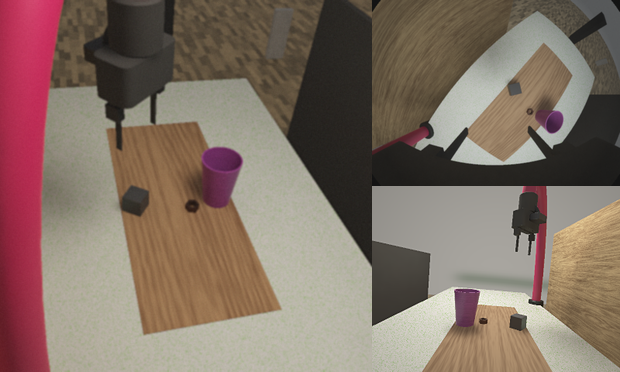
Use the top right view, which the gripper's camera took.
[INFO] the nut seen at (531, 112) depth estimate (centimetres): 36.1
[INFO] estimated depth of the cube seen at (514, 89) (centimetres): 32.6
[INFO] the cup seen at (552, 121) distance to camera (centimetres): 31.8
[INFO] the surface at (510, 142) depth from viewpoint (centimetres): 36.5
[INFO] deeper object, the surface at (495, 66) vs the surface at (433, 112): surface at (433, 112)
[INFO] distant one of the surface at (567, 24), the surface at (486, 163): surface at (567, 24)
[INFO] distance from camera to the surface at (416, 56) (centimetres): 26.3
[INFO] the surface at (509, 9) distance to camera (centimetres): 50.4
